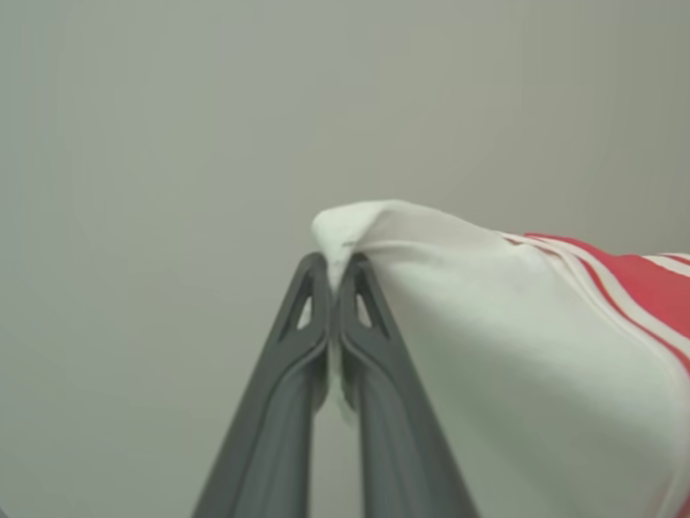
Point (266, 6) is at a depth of thirteen inches.
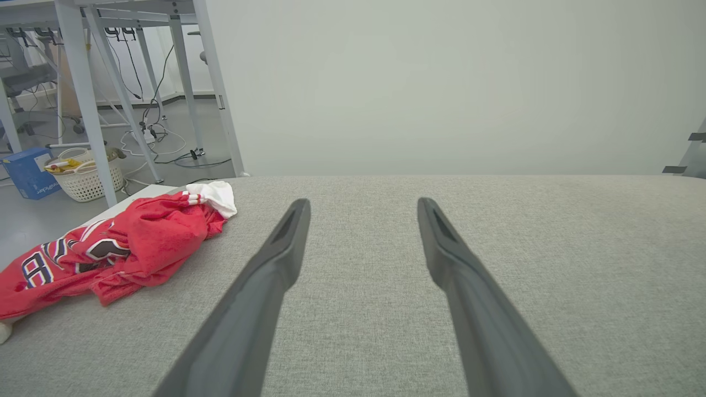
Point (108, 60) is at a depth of forty inches.
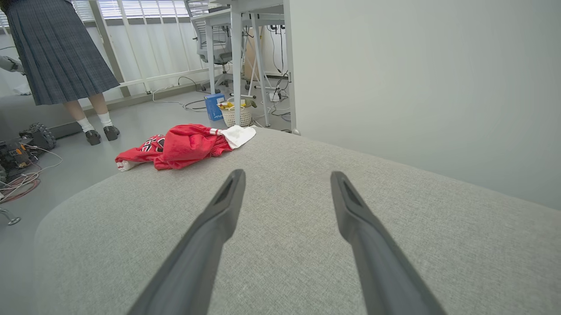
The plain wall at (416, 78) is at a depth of nineteen inches.
